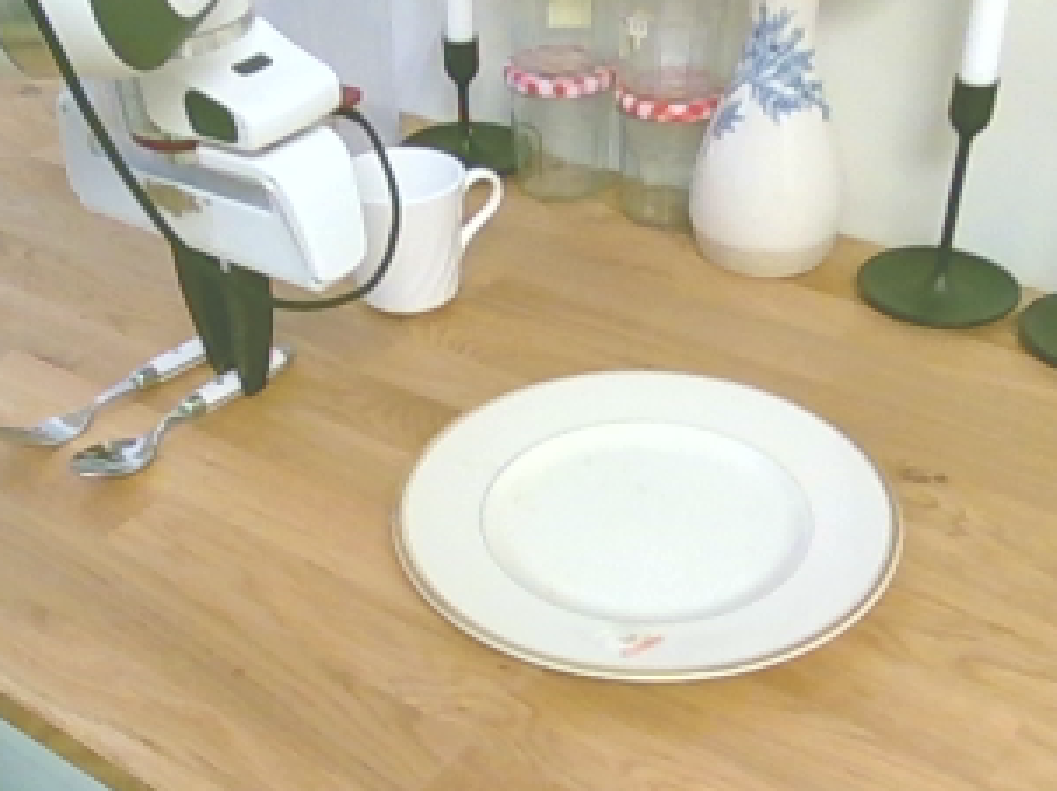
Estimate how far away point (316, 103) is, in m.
0.668
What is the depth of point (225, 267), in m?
0.752
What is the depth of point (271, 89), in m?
0.658
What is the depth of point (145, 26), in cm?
56.3
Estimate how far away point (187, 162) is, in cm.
71.3
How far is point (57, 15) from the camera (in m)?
0.548
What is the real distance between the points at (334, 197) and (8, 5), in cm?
18.0
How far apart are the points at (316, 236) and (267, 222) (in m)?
0.031
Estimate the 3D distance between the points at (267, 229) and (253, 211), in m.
0.011
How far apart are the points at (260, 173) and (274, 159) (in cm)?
1.0
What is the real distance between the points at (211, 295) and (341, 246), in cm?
11.9
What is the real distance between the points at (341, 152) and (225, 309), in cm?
13.5
